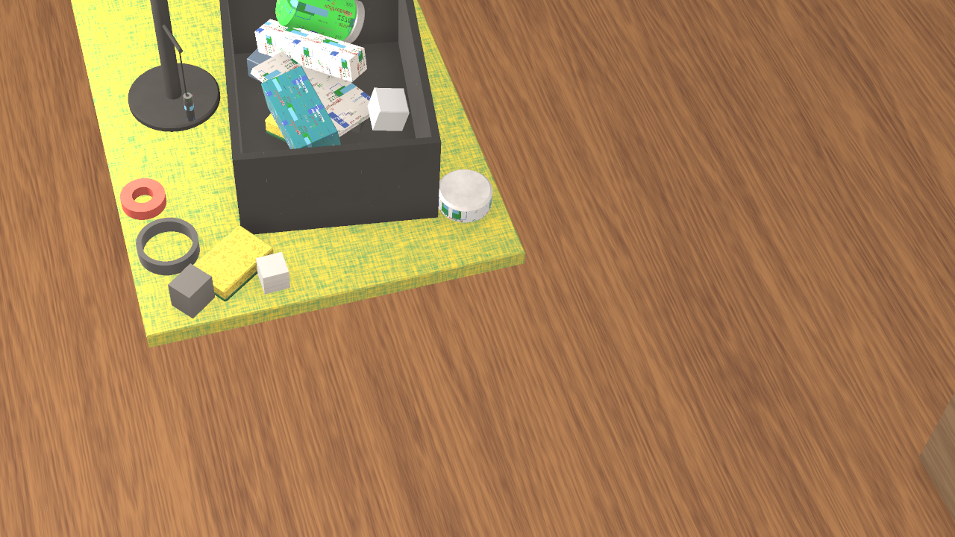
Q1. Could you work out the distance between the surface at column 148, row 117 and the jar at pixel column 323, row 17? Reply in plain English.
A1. That's roughly 0.32 m.

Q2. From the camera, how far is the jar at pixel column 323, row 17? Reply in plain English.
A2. It's 2.32 m away.

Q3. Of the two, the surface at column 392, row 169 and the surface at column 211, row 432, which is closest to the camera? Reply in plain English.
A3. The surface at column 392, row 169, it seems.

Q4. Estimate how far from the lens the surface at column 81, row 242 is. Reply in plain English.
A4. That's 3.42 m.

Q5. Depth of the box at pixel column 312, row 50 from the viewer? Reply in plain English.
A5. Around 2.28 m.

